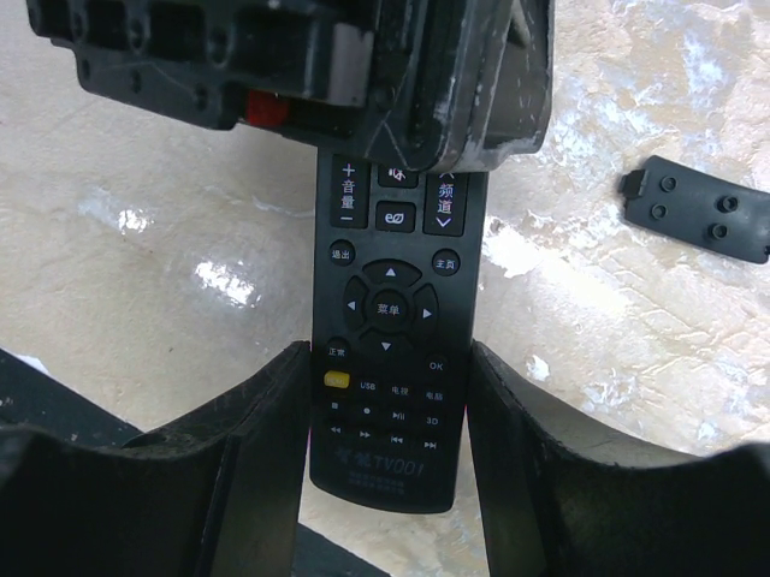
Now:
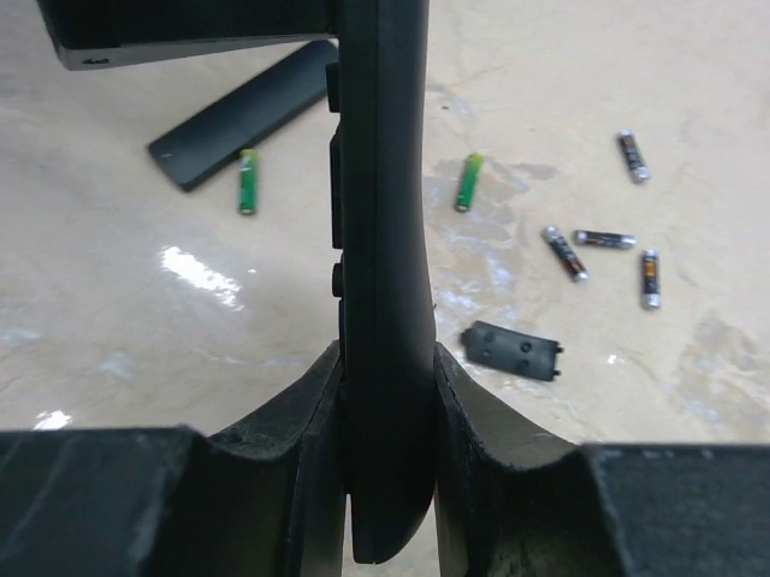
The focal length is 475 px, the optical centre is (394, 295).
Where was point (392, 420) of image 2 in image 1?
moved
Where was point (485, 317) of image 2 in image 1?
[666, 151]
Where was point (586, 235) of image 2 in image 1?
out of view
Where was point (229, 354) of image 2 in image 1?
[257, 195]
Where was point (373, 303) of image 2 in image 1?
moved
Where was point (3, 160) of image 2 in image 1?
out of view
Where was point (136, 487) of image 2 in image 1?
on the gripper
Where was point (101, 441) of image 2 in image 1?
on the gripper
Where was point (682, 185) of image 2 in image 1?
out of view
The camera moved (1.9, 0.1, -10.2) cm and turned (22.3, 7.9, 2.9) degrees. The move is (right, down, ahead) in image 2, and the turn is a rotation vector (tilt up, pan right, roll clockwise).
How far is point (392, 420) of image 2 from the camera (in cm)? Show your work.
Match in image 1: it moved, so can't triangulate
Depth ≈ 10.2 cm
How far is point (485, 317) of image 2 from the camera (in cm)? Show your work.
Match in image 1: (666, 151)
Lens distortion: small
With the camera's turn undone = (666, 151) rotated by (-22.3, -7.9, -2.9) degrees = (573, 333)
Shift in x = 573 - 485 = 88 px
Pixels from centre = 573 - 394 = 179 px
Depth = (focal length * move right - pixels from centre * move ahead) / shift = (475 * 1.9 - 179 * (-10.2)) / 88 = (902.5 - (-1825.8)) / 88 = 2728.3 / 88 = 31.0 cm
